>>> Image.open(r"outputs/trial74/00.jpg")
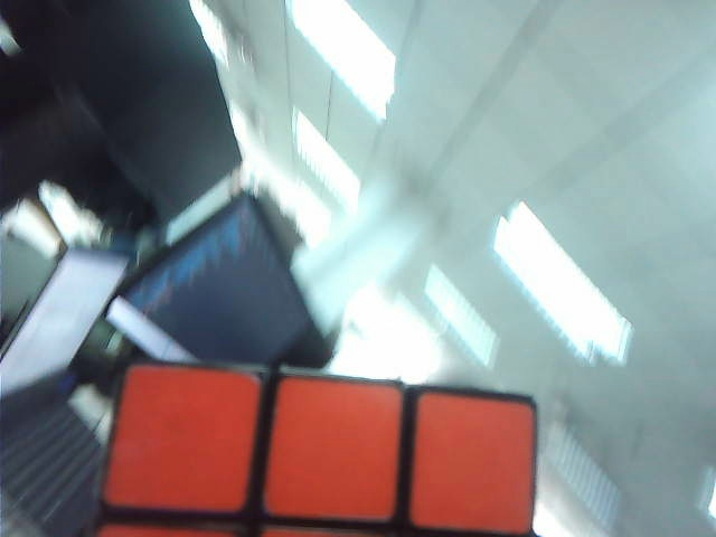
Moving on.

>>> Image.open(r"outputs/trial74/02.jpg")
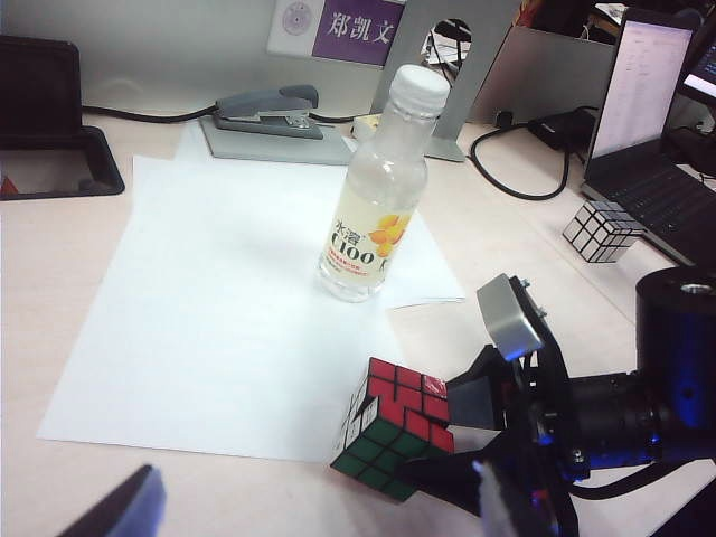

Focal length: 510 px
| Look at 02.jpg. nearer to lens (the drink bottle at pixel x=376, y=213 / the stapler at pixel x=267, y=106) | The drink bottle. |
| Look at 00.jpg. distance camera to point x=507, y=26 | 7.6 feet. |
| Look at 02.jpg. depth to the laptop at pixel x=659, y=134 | 3.2 feet. |
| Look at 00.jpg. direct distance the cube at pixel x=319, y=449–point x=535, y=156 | 9.6 feet. |
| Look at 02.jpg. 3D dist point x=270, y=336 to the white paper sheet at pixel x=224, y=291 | 0.2 feet. |
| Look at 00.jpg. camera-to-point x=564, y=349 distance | 12.7 feet. |
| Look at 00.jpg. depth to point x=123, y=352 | 4.1 feet. |
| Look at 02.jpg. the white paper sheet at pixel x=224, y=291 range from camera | 1.4 feet. |
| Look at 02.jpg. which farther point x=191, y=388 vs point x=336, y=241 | Point x=336, y=241. |
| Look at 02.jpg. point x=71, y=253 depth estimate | 1.3 feet. |
